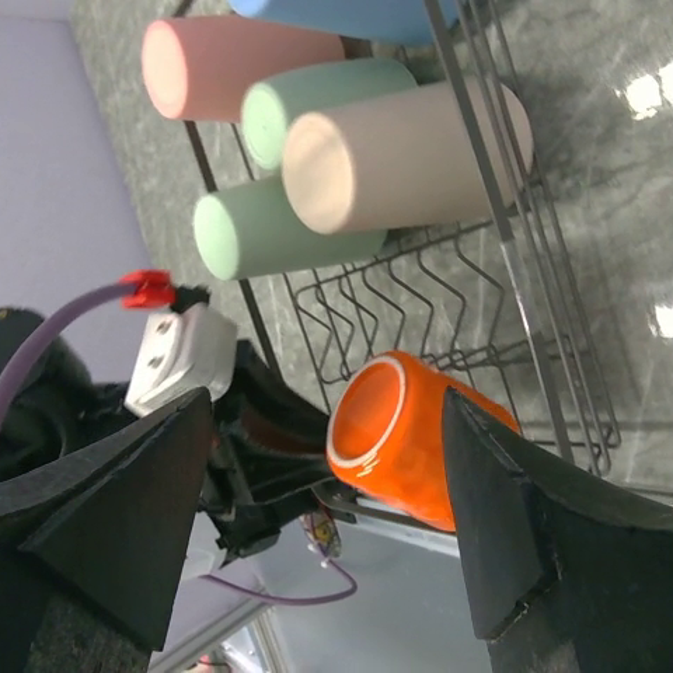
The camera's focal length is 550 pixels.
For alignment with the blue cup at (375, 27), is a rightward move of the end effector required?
yes
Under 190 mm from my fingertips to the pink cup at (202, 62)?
no
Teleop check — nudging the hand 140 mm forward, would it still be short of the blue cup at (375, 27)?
yes
